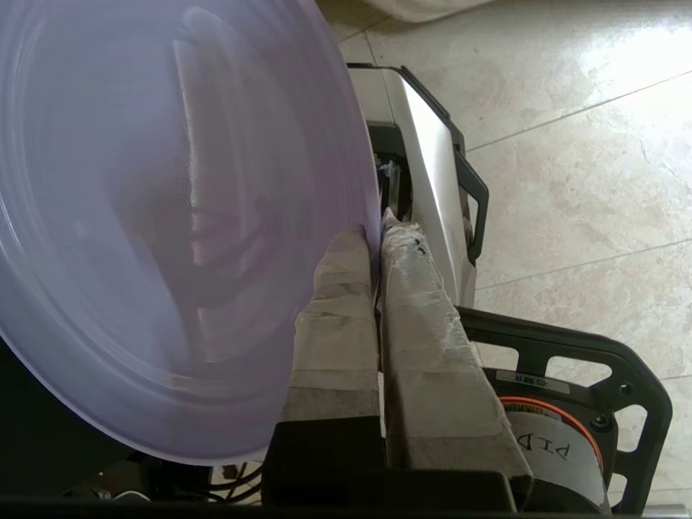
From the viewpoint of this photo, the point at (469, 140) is 103.3 cm away.
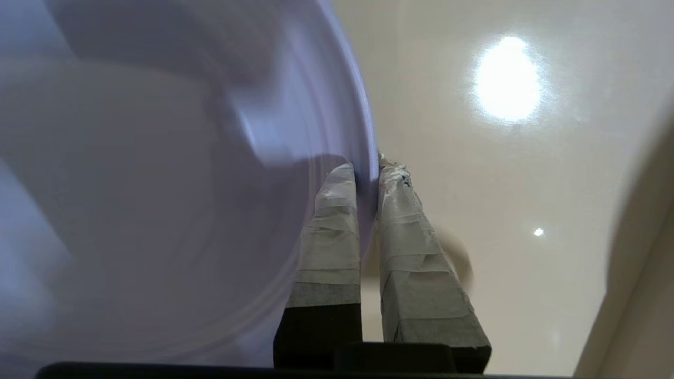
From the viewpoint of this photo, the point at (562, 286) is 13.9 cm away.
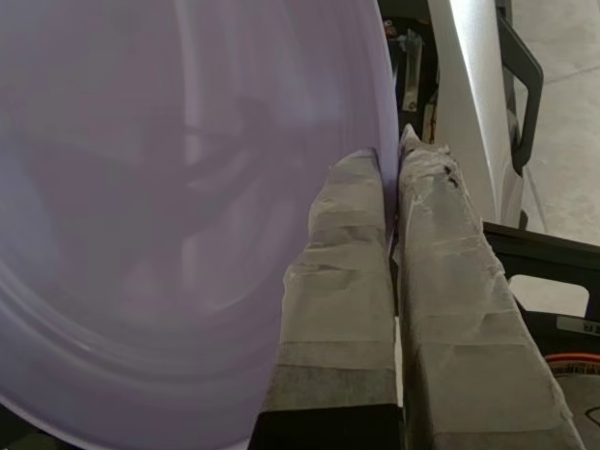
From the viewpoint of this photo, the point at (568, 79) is 99.2 cm away.
